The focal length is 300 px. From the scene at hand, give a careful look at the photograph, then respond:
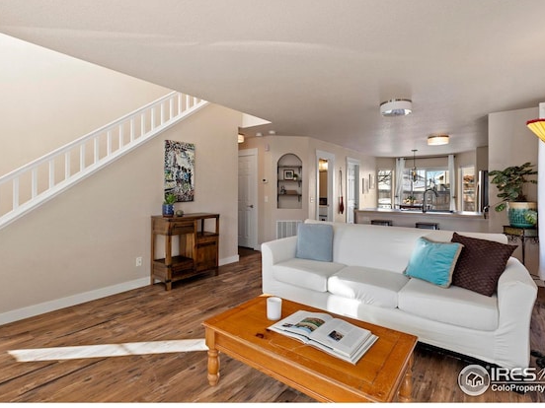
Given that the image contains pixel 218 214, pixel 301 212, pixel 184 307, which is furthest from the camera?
pixel 301 212

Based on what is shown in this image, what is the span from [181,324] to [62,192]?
73.0 inches

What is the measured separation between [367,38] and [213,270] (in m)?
3.44

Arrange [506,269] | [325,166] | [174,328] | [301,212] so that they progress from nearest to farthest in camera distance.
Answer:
[506,269] → [174,328] → [301,212] → [325,166]

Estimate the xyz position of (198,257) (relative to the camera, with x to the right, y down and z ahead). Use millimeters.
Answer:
(-1009, 734, 3993)

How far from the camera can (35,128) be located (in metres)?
3.13

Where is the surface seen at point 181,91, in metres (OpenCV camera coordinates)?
(-1.01, -1.24, 3.21)

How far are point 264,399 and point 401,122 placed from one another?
449cm

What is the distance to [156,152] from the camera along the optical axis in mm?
3898

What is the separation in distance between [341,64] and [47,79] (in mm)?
3194

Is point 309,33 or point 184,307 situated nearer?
point 309,33

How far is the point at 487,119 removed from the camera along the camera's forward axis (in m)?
4.62

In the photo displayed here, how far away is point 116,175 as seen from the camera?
348 centimetres

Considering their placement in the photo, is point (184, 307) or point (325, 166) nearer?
point (184, 307)

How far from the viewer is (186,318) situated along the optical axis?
2.84m

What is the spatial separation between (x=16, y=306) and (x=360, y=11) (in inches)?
150

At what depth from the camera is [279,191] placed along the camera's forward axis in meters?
6.08

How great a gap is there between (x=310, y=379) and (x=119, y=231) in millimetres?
3011

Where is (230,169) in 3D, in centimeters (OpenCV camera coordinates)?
(-72, -59, 500)

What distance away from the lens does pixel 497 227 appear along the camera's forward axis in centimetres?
432

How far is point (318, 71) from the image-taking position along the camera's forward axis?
9.14 ft

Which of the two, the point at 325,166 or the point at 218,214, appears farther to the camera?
the point at 325,166

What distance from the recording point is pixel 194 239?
401cm
